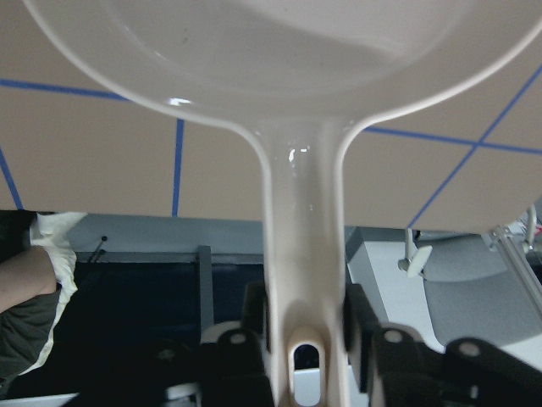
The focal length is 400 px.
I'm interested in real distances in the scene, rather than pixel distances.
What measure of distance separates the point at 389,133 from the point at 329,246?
0.495m

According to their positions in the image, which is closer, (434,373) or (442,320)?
(434,373)

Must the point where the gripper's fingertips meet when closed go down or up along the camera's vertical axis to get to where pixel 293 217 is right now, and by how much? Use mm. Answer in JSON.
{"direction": "up", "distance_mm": 33}

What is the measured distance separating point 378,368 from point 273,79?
144 millimetres

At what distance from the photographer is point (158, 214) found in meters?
0.675

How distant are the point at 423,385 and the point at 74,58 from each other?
0.493 ft

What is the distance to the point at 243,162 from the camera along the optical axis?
608 mm

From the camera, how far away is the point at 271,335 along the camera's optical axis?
147mm

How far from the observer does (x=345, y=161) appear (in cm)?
63.9

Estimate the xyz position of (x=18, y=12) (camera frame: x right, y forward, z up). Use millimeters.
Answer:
(-261, 396, 191)

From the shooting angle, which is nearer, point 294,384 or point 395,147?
point 294,384

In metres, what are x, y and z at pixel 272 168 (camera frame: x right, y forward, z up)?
(-0.002, 0.150, 0.013)

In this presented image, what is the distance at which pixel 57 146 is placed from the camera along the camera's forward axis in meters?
0.536

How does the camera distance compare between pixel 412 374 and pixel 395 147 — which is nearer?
pixel 412 374

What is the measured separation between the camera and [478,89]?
56.1cm

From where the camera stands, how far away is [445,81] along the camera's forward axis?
15.1 cm

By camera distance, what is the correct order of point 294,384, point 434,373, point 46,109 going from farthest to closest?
point 46,109 > point 294,384 > point 434,373

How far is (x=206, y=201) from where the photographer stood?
0.668 m

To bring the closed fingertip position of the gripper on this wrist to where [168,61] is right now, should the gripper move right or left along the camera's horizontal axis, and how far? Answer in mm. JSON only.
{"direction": "left", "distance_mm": 63}

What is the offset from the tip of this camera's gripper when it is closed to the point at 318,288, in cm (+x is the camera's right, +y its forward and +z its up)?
(0.3, -1.3, 0.7)

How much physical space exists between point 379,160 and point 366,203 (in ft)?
0.370

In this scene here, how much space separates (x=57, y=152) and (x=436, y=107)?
541 mm

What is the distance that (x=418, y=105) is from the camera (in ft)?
0.480

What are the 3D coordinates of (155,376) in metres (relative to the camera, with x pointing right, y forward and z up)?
(-0.029, 0.093, -0.041)

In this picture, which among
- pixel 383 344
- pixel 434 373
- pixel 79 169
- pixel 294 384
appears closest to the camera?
pixel 434 373

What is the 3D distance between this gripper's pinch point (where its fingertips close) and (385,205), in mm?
626

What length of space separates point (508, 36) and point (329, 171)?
8.5 centimetres
